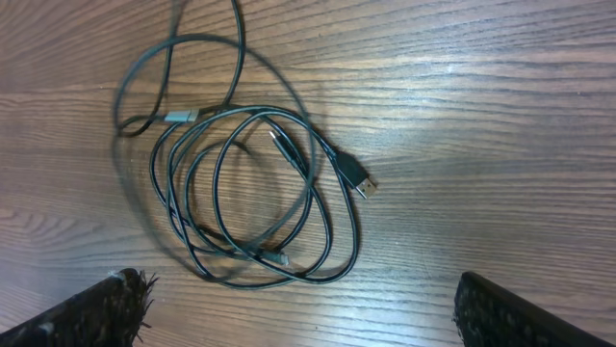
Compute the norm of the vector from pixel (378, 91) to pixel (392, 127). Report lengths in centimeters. 2.9 centimeters.
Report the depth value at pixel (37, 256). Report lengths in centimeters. 44.0 centimeters.
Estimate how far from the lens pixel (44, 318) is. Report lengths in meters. 0.063 meters.
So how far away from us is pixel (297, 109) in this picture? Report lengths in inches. 10.3 inches.
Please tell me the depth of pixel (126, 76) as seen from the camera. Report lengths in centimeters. 32.6 centimeters.
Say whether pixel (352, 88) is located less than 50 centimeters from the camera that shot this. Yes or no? Yes.
